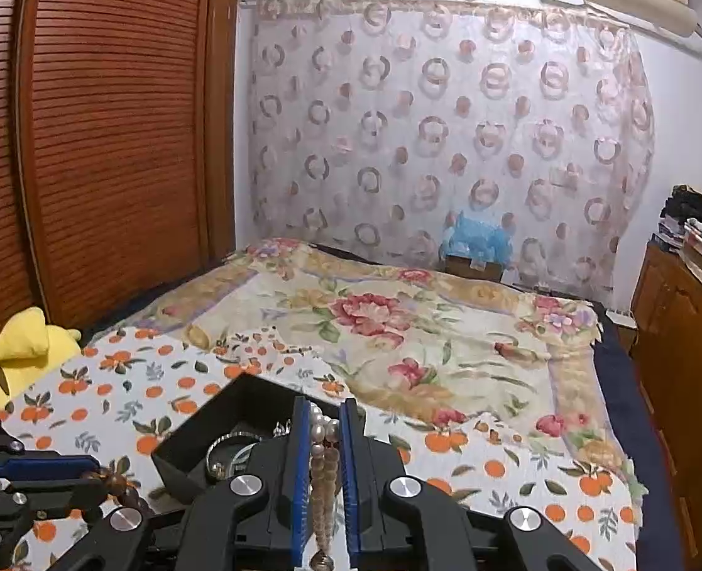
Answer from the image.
lens-to-spot at pixel (371, 294) distance (centimetres): 132
the spot at pixel (633, 420) distance to camera (centimetres): 75
farther object (the spot at pixel (203, 213) | the spot at pixel (428, 38)): spot at pixel (428, 38)
